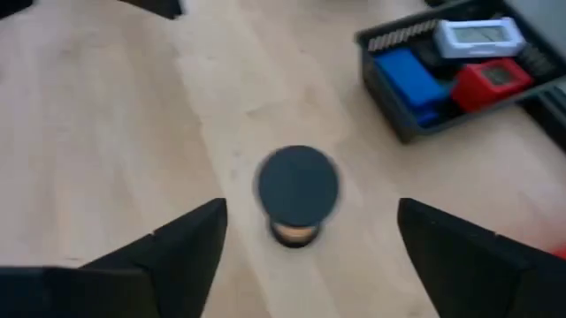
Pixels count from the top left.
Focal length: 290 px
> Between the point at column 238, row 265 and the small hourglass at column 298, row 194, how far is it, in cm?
11 cm
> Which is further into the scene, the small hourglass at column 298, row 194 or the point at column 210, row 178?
the point at column 210, row 178
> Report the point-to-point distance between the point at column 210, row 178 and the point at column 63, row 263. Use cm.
13 cm
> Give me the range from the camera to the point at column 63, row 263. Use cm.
23 cm
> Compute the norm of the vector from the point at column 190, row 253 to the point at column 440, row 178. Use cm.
24 cm
